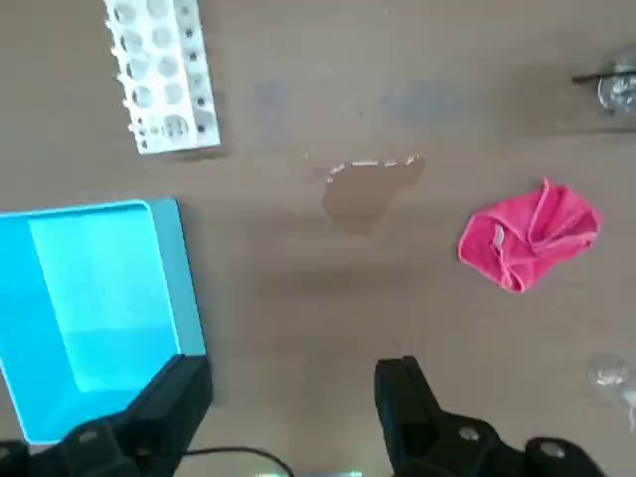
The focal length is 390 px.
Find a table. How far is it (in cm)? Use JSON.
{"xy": [298, 288], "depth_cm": 57.1}
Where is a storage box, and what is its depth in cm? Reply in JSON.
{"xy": [89, 298], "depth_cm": 58.1}
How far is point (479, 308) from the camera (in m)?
0.575
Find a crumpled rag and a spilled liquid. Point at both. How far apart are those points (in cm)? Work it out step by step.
Crumpled rag: at (527, 234), depth ≈ 52.9 cm
Spilled liquid: at (369, 188), depth ≈ 53.3 cm
Difference in the image plane ≈ 22.7 cm
Depth difference = 53.3 - 52.9 = 0.4 cm
Total distance = sqrt(difference in the image plane^2 + depth difference^2) = sqrt(22.7^2 + 0.4^2) = 22.7 cm
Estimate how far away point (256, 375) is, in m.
0.609
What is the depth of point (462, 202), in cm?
53.5
